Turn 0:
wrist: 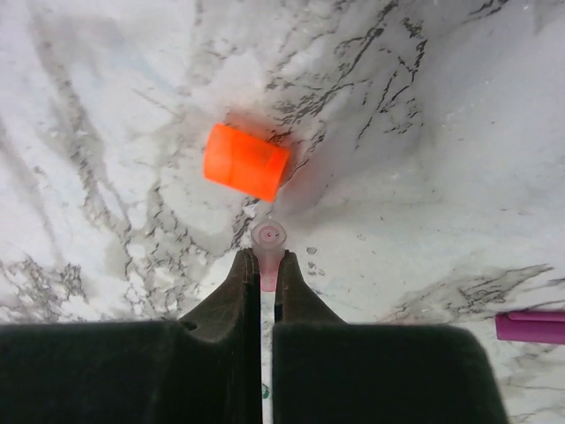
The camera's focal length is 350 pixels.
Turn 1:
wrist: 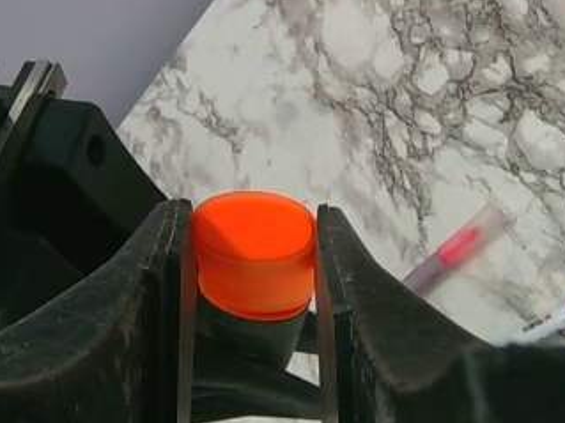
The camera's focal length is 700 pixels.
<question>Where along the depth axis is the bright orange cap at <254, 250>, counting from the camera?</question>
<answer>That's 138 millimeters.</answer>
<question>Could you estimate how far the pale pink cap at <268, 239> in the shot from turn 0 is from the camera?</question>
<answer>I'd estimate 137 millimeters.</answer>
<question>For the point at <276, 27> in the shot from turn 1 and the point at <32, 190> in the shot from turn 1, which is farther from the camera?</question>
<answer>The point at <276, 27> in the shot from turn 1, I'd say.</answer>
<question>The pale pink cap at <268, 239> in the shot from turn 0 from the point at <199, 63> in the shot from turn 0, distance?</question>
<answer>Roughly 70 millimeters.</answer>
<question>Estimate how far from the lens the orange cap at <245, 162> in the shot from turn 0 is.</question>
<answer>Somewhere near 131 millimeters.</answer>
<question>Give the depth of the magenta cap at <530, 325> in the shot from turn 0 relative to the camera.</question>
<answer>That's 158 millimeters.</answer>
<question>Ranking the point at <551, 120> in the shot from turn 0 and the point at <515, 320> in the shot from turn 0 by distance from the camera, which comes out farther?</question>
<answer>I think the point at <515, 320> in the shot from turn 0.</answer>
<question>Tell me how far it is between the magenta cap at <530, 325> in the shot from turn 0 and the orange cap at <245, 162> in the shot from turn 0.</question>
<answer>Best guess: 149 millimeters.</answer>
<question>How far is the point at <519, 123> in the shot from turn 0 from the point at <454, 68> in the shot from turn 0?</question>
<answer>Just about 28 millimeters.</answer>
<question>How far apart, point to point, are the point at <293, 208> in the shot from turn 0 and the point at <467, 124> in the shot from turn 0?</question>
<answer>79 millimeters or so.</answer>
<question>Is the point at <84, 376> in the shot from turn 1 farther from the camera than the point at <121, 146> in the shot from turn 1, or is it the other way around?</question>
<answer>The point at <121, 146> in the shot from turn 1 is farther.</answer>
